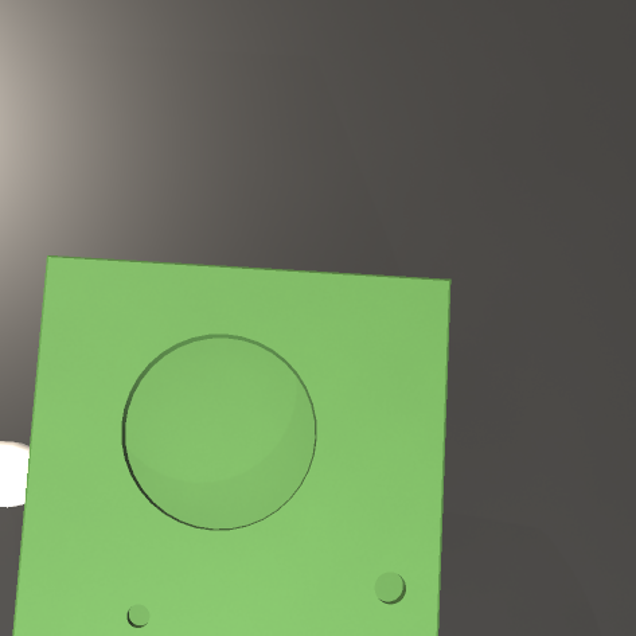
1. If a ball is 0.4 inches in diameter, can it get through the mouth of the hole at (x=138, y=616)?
No
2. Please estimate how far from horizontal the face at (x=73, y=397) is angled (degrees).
0
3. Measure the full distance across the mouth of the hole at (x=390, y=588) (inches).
0.3
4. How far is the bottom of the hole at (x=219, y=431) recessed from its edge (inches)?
0.3
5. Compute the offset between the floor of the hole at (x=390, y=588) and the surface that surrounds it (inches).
0.2
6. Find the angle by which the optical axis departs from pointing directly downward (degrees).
9
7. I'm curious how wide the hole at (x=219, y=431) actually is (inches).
1.7
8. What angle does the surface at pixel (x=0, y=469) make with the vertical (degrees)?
90
